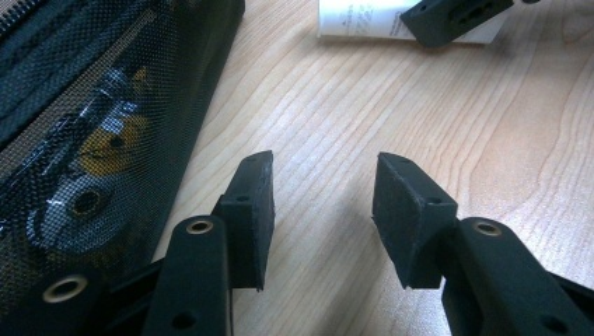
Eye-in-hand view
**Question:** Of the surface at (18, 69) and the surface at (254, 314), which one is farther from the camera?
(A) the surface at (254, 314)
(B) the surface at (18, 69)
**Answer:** A

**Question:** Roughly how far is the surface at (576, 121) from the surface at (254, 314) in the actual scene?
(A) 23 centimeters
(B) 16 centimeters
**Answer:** B

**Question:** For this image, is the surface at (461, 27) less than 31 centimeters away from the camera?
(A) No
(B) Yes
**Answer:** B

